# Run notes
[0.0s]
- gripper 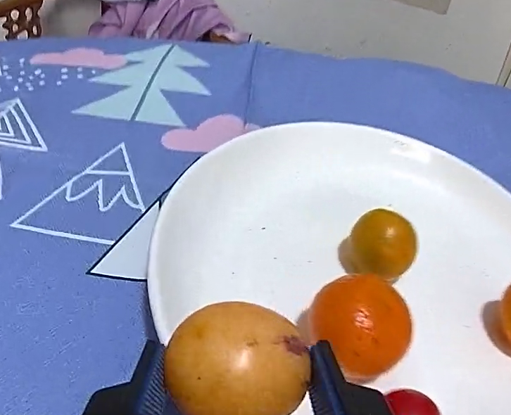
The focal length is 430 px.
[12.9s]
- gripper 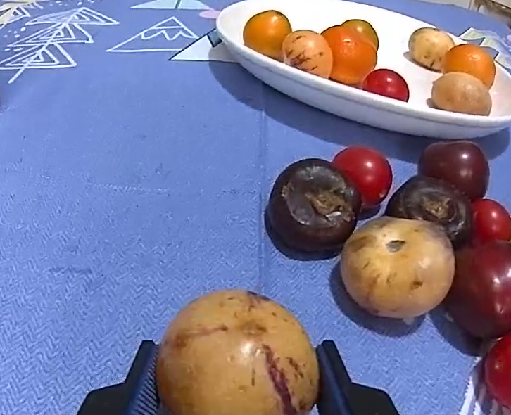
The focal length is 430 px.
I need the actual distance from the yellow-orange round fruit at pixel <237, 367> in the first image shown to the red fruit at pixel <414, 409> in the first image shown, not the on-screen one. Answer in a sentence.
The estimated distance from the red fruit at pixel <414, 409> in the first image shown to the yellow-orange round fruit at pixel <237, 367> in the first image shown is 3.4 inches.
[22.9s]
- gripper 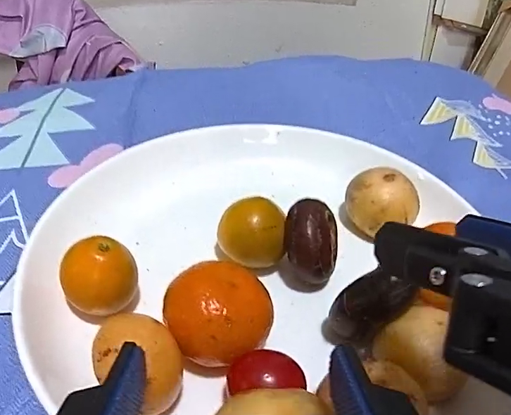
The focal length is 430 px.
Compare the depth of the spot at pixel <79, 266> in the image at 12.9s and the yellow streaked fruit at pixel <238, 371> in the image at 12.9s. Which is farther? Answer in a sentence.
In terms of distance to the camera, between the spot at pixel <79, 266> in the image at 12.9s and the yellow streaked fruit at pixel <238, 371> in the image at 12.9s the larger belongs to the spot at pixel <79, 266> in the image at 12.9s.
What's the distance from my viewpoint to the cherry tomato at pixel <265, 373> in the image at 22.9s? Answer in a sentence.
The cherry tomato at pixel <265, 373> in the image at 22.9s sits 5.9 inches from the camera.
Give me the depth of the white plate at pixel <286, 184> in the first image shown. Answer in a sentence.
The distance between the camera and the white plate at pixel <286, 184> in the first image shown comes out to 10.5 inches.
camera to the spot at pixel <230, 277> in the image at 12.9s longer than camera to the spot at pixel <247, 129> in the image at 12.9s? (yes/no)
No.
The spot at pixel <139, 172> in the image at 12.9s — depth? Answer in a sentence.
The range from the camera to the spot at pixel <139, 172> in the image at 12.9s is 8.5 inches.
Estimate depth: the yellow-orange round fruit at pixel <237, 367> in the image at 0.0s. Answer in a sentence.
As far as I can tell, the yellow-orange round fruit at pixel <237, 367> in the image at 0.0s is 3.9 inches from the camera.
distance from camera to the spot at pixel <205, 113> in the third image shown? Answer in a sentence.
The distance between the lens and the spot at pixel <205, 113> in the third image shown is 14.9 inches.
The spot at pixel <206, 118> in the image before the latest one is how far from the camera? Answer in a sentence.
The z-distance from the camera to the spot at pixel <206, 118> in the image before the latest one is 10.3 inches.
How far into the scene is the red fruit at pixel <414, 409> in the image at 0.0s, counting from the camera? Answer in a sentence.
The camera sees the red fruit at pixel <414, 409> in the image at 0.0s at a depth of 5.6 inches.
